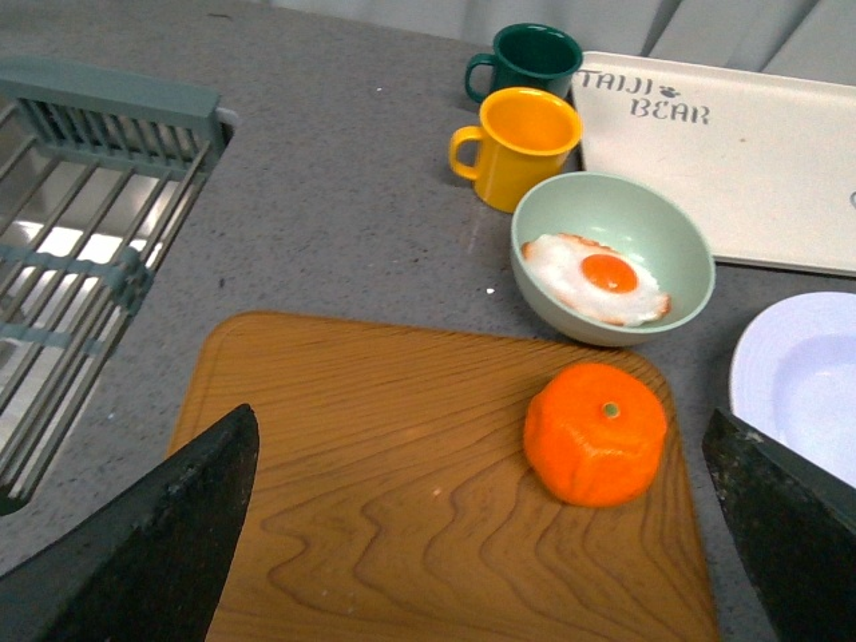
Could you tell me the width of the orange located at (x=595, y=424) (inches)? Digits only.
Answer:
2.7
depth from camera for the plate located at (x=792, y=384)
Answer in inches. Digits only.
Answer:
13.9
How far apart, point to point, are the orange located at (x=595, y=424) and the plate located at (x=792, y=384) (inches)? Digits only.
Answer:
7.4
